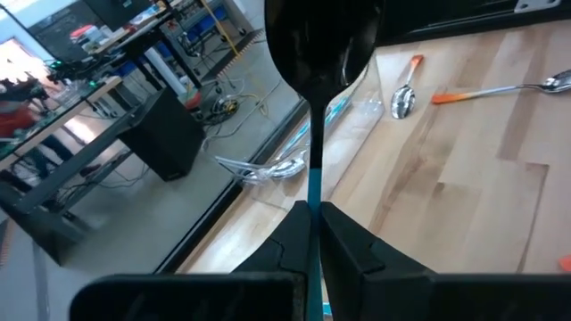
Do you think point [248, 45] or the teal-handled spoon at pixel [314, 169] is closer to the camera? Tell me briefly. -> The teal-handled spoon at pixel [314, 169], by the look of it.
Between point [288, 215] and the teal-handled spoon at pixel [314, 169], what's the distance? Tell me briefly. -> 0.02 m or so.
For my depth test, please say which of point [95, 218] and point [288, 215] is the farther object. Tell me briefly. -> point [95, 218]
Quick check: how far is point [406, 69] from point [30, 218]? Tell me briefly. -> Close to 2.99 m.
